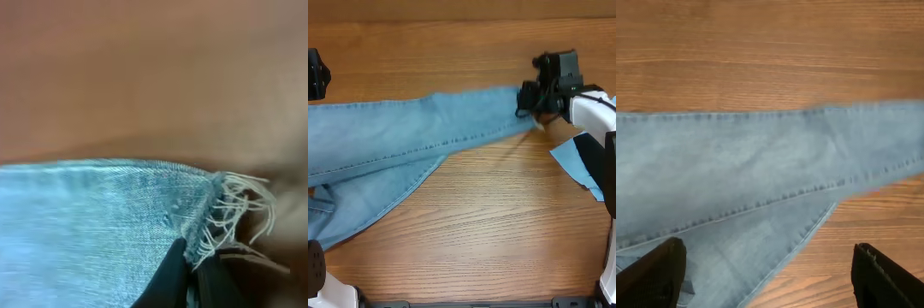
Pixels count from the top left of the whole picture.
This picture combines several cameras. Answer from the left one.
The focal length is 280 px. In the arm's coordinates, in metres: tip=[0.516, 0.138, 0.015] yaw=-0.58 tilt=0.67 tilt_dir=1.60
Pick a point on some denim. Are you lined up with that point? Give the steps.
Denim: pixel (74, 223)
Going straight down, the gripper lands at: (210, 244)
Gap right in the picture ≈ -0.074 m
Gap up in the picture ≈ 0.004 m
Picture right, in the arm's axes = (cos(yaw), sin(yaw)) = (cos(-0.58), sin(-0.58)) = (0.836, -0.548)
Picture up, in the arm's axes = (-sin(yaw), cos(yaw)) = (0.548, 0.836)
Move = gap right * picture right + gap up * picture up = -0.074 * (0.836, -0.548) + 0.004 * (0.548, 0.836) = (-0.060, 0.044) m
Goal = tip + move = (0.516, 0.138) + (-0.060, 0.044) = (0.456, 0.182) m
Length of the move = sqrt((-0.060)^2 + 0.044^2) = 0.074 m
Lined up (within 0.02 m)? 0.074 >= 0.02, so no
